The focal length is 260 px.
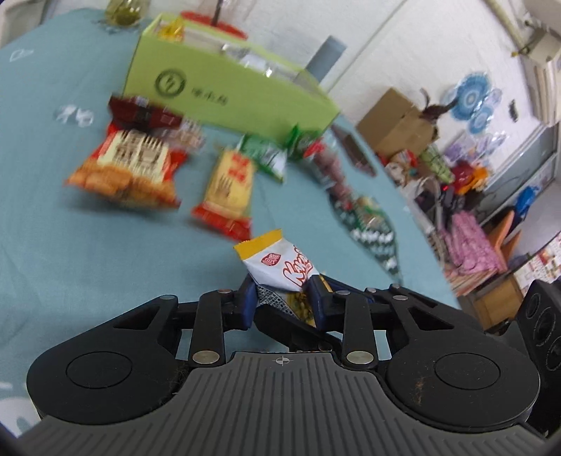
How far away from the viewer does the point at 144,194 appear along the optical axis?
16.3 centimetres

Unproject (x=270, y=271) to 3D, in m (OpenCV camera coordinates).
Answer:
(-0.008, 0.027, 0.136)

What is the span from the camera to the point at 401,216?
49.4cm

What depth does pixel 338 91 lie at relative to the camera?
866 mm

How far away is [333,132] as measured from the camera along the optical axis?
56.4 cm

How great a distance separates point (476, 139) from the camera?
4.158 ft

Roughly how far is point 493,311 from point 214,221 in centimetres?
283.6

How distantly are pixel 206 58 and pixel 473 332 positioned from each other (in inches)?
12.22

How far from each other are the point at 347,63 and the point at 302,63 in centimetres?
16.6

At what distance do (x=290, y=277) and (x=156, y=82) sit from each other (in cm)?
25.6

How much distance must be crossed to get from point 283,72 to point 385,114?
62.5 centimetres

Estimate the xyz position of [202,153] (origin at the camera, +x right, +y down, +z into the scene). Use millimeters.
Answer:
(-91, -72, 270)

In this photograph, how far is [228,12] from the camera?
49.9 centimetres

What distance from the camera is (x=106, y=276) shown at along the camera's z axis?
0.140 metres

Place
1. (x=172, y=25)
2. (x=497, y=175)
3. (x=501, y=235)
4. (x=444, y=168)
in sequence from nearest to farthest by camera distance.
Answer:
1. (x=172, y=25)
2. (x=444, y=168)
3. (x=497, y=175)
4. (x=501, y=235)

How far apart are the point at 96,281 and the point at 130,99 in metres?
0.155

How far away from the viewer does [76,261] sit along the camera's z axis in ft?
0.431

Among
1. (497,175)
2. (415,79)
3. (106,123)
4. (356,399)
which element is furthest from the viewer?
(497,175)

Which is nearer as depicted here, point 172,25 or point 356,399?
point 356,399

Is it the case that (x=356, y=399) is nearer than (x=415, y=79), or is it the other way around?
(x=356, y=399)

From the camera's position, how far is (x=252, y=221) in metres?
0.252

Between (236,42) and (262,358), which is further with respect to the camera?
(236,42)

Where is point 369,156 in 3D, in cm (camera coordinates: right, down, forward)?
(20.2, -15.3, 60.1)
